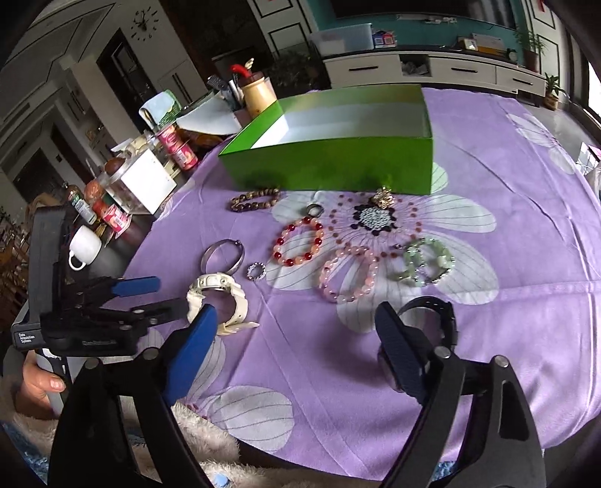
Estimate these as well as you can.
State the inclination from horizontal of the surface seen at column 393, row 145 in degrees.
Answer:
89°
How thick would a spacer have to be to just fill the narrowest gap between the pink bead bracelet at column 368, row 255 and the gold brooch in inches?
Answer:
2.1 inches
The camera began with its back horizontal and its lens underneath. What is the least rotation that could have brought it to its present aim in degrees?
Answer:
42°
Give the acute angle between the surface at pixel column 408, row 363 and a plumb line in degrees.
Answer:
25°
